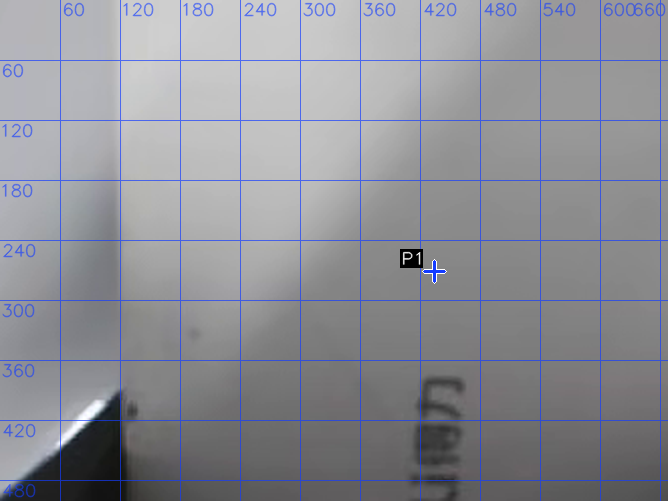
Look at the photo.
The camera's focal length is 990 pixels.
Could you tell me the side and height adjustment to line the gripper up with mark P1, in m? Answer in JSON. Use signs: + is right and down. {"right_m": 0.000, "down_m": -0.031}
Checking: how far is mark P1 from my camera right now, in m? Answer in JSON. {"estimate_m": 0.094}
